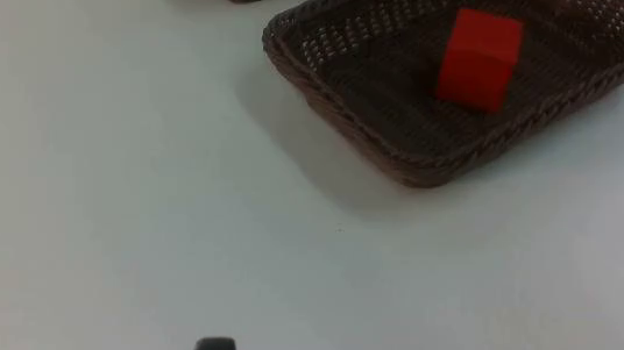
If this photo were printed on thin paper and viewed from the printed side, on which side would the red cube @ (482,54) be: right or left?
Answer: right
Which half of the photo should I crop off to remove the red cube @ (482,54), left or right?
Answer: right
